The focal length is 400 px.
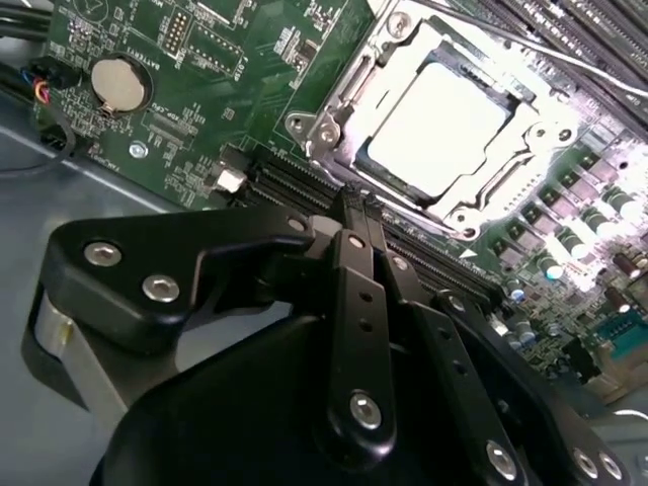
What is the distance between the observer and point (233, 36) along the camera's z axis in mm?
148

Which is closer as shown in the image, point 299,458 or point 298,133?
point 299,458

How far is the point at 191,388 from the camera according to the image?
0.061 meters

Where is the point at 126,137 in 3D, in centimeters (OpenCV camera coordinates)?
(-8.3, -4.4, 17.0)

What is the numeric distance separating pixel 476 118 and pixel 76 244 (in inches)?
5.49

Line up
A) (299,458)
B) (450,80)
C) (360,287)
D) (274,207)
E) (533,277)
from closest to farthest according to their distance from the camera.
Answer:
(299,458), (360,287), (274,207), (450,80), (533,277)

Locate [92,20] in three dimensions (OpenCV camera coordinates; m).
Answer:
(-0.085, -0.081, 0.146)

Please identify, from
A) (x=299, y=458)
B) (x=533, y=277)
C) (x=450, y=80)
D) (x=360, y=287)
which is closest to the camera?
(x=299, y=458)

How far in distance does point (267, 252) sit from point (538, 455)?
0.244 feet

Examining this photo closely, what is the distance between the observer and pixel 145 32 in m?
0.148

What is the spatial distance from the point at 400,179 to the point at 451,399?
11.2cm

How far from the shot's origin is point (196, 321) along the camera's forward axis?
93 millimetres

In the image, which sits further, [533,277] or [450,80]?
[533,277]

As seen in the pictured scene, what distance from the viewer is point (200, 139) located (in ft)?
0.555

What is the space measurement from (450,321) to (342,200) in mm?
63

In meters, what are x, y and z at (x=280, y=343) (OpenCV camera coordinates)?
(-0.008, 0.020, 0.078)

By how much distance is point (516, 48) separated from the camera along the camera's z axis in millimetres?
145

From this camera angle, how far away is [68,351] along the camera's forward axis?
0.073 meters

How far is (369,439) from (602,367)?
8.30 inches

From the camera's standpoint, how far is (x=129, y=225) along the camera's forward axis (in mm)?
83

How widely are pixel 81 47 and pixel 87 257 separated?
12.2 cm

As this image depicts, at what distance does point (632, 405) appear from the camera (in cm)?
19.9
